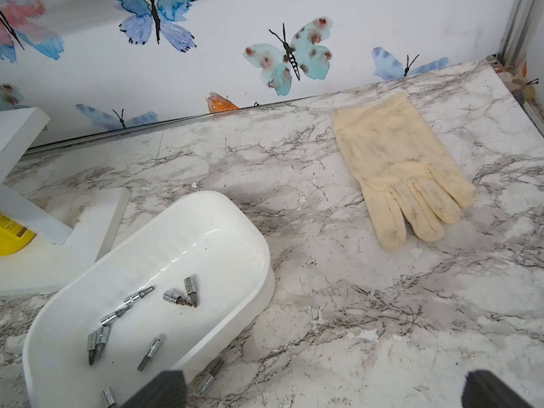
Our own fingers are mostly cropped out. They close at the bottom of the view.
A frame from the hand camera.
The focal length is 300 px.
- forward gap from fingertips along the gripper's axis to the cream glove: 13.1 in.
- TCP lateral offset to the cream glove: 4.4 in right.
